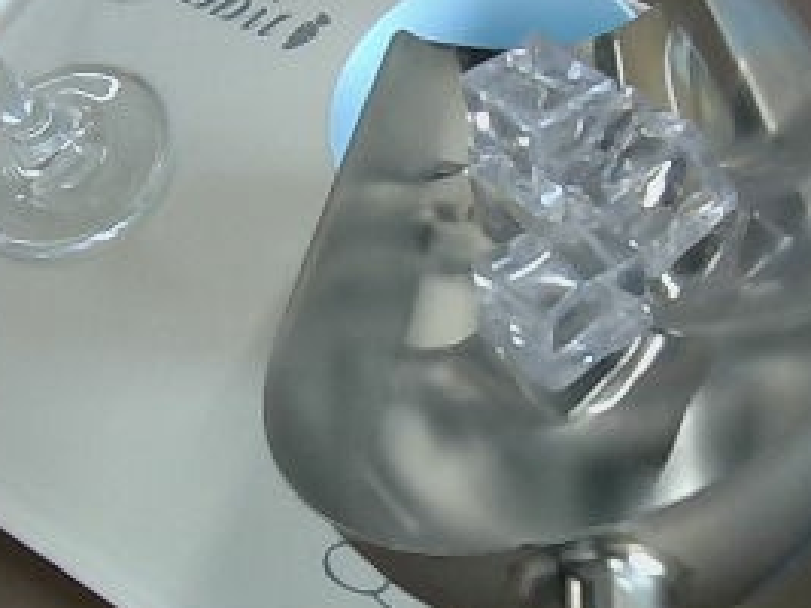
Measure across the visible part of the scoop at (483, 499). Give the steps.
Real size: about 5.4 cm
Opposite edges: (271, 448), (769, 570)
Size in the image = sqrt((769 - 271)^2 + (570 - 448)^2) = 513 px
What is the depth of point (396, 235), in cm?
16.1
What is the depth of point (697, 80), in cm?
16.4
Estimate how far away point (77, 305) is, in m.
0.41
